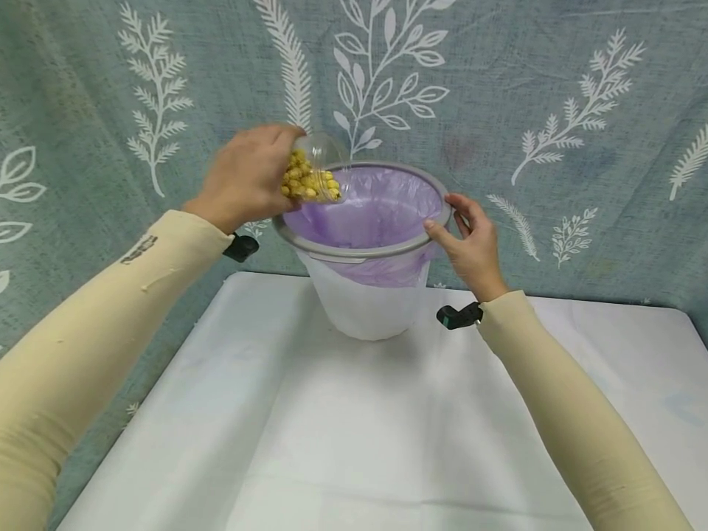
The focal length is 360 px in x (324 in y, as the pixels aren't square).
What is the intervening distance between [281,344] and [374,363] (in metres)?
0.18

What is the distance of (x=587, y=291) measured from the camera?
2.273 ft

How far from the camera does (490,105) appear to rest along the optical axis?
0.52m

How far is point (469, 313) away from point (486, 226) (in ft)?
0.42

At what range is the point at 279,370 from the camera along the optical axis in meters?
0.68

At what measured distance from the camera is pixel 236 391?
2.151 feet

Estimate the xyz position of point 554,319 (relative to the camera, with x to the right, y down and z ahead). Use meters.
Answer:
(0.417, 0.126, 0.687)

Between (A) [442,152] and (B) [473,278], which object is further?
(A) [442,152]

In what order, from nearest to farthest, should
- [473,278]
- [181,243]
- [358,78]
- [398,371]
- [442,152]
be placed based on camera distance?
[181,243], [473,278], [358,78], [442,152], [398,371]

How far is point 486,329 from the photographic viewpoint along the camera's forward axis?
1.325 ft

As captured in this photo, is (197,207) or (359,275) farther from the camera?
(359,275)

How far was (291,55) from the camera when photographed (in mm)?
522

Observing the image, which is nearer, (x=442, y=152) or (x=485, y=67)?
(x=485, y=67)

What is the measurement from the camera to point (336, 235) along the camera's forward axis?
63.9cm

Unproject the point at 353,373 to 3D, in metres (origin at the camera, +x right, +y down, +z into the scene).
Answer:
(0.002, 0.217, 0.655)

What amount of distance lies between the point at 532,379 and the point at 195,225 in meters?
0.37

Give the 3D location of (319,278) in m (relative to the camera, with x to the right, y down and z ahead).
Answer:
(-0.049, 0.022, 0.551)

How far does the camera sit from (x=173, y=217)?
14.12 inches

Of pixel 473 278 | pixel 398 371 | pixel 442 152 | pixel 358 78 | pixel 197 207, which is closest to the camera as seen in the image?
pixel 197 207

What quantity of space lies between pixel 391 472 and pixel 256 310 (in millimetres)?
431

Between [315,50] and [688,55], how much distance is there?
1.651 ft

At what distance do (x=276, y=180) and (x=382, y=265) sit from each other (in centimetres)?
17.2

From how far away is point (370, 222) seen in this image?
628 mm
